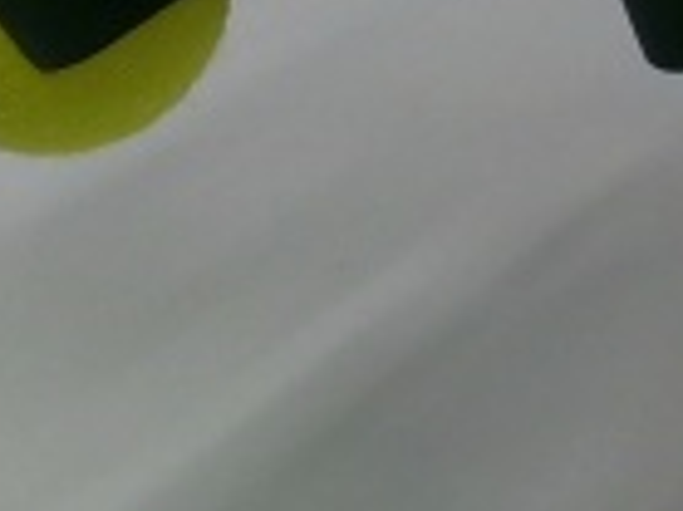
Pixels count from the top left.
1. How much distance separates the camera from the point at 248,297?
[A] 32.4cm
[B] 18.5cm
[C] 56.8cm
A
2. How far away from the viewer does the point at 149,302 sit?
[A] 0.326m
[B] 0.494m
A
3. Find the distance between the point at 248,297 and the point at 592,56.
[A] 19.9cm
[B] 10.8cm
A
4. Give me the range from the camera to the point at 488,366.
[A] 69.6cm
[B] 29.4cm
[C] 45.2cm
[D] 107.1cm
B
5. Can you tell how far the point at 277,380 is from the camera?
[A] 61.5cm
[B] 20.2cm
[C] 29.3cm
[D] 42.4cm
C
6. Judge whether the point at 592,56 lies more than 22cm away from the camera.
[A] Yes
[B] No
A
